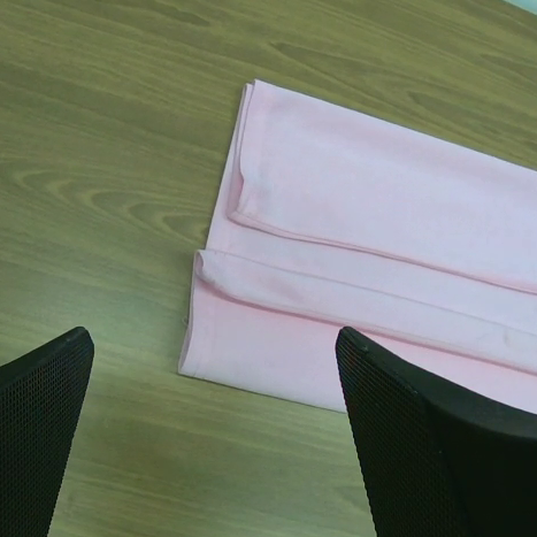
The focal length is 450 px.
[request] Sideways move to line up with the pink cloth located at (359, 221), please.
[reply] For the pink cloth located at (359, 221): 10.3 cm right.
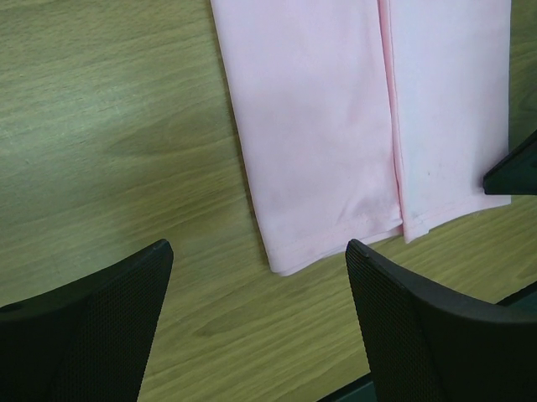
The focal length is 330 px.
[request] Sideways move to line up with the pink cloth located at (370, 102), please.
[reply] For the pink cloth located at (370, 102): 7.7 cm right.
